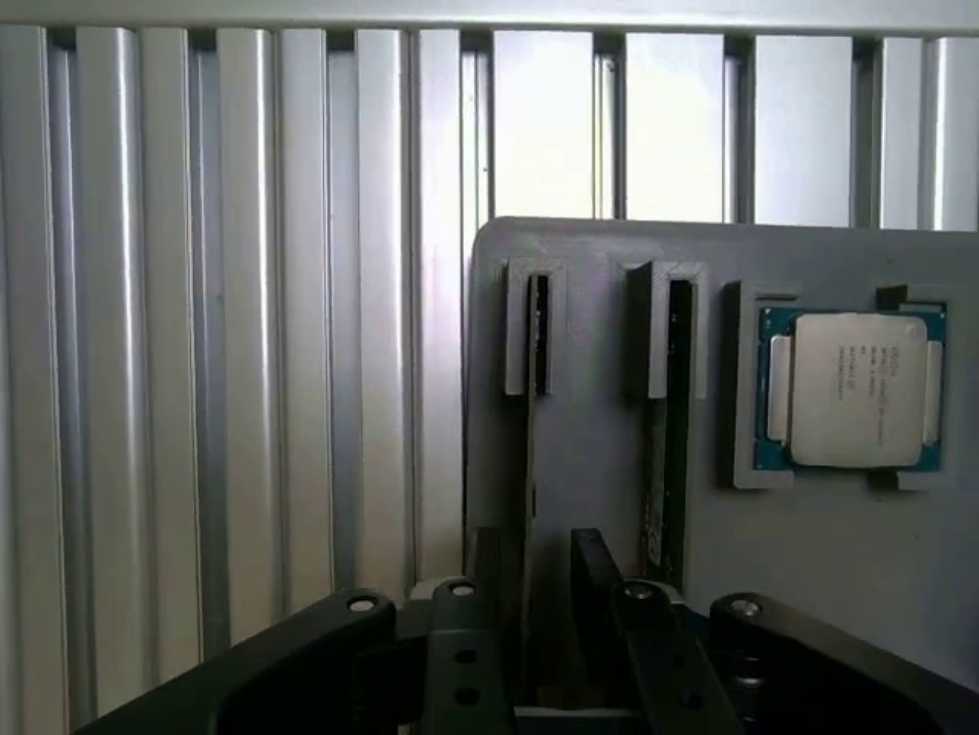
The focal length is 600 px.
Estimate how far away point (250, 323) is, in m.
0.18
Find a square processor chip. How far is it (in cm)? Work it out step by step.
Pixel: (848, 382)
Opposite edges: (758, 388), (939, 392)
Size in pixels = sqrt((939 - 758)**2 + (392 - 388)**2) = 181 px
True size ~ 5.1 cm
Distance = focal length * true size / size in pixels = 600 * 5.1 / 181 = 16.9 cm
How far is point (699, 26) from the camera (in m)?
0.18
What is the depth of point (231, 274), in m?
0.18
